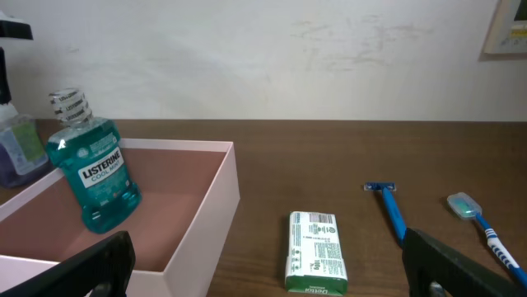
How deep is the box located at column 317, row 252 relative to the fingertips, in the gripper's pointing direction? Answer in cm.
12.6 centimetres
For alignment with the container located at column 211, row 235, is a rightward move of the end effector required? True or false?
false
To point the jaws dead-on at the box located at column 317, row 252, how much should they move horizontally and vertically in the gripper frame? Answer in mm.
right: 55 millimetres / down: 132 millimetres
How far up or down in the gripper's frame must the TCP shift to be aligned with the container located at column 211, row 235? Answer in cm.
down: 12.0 centimetres
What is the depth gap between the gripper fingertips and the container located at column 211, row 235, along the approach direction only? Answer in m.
0.134 metres
